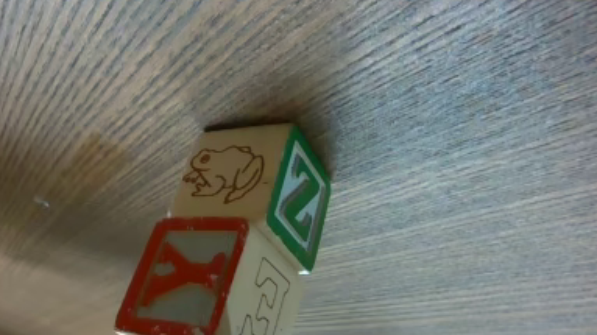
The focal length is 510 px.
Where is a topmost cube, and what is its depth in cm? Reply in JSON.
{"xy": [254, 173], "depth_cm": 12.6}
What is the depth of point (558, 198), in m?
0.127
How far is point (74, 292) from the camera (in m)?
0.387
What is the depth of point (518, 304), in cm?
18.4
